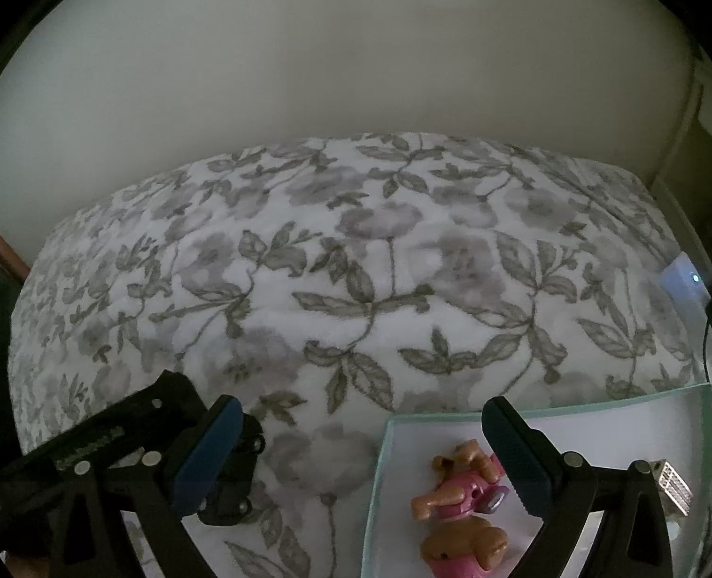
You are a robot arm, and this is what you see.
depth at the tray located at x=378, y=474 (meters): 0.115
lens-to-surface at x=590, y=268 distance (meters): 0.189
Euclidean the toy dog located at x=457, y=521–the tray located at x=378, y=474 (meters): 0.047
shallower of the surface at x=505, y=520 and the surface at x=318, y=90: surface at x=505, y=520
